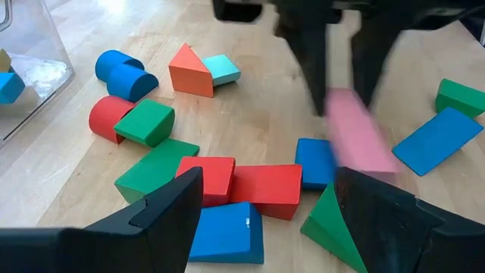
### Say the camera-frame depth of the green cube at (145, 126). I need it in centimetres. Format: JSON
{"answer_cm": 18.5}

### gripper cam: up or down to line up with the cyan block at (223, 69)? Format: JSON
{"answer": "up"}

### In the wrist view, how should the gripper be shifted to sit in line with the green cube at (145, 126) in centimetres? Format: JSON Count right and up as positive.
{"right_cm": -8.5, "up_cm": 0.1}

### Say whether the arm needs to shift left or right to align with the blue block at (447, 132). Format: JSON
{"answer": "right"}

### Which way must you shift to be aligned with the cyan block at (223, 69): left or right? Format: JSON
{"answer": "left"}

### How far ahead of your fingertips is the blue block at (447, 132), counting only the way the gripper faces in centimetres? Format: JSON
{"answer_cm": 9.5}

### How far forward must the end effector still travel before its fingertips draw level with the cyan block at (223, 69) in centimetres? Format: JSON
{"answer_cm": 15.3}

